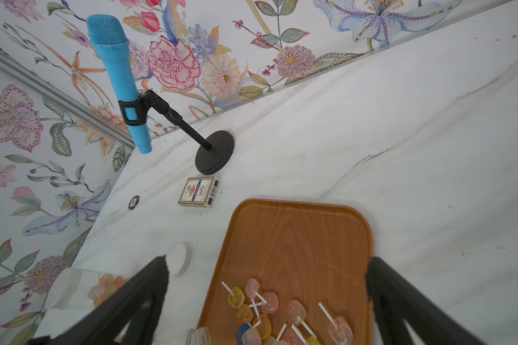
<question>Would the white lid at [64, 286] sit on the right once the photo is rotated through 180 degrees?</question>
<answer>yes</answer>
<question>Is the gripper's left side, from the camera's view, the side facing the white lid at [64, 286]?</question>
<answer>yes</answer>
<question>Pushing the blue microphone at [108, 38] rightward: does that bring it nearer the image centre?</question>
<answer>yes</answer>
